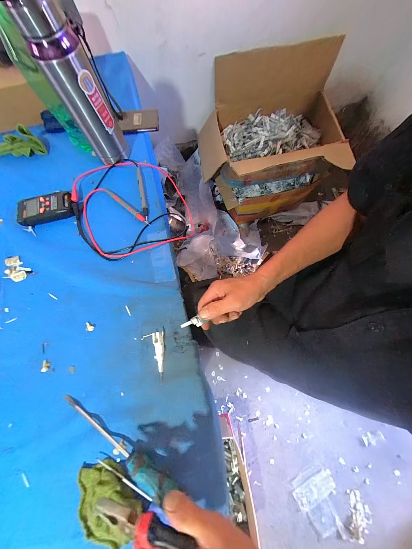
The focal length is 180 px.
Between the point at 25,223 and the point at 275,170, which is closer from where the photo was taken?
the point at 25,223

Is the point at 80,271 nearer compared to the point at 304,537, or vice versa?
the point at 80,271

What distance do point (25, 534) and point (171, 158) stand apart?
110.2cm

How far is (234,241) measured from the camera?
94.8 cm

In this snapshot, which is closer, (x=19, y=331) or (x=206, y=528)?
(x=206, y=528)

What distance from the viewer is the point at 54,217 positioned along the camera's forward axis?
1.315ft

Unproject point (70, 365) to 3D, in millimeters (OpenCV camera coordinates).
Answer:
(-246, 166, 330)

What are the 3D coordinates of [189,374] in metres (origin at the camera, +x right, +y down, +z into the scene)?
(-0.030, 0.175, 0.320)

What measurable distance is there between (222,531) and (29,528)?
0.307 meters

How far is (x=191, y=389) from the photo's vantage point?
315mm

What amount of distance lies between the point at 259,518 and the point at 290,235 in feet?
4.255

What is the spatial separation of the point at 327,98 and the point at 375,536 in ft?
6.247

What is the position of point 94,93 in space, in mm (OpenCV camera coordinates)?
(-199, -325, 326)

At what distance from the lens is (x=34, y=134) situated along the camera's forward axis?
0.462 m

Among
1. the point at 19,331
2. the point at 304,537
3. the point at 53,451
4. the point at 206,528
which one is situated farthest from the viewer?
the point at 304,537

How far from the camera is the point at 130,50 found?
644 mm

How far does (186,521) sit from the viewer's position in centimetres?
20.1

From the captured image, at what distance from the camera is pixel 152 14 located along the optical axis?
0.461 metres

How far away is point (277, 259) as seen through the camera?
324mm

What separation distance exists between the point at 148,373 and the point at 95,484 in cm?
16.2

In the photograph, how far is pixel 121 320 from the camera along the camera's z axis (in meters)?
0.350

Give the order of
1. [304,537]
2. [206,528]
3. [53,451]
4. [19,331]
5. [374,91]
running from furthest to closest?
[374,91], [304,537], [19,331], [53,451], [206,528]

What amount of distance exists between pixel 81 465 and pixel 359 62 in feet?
5.204
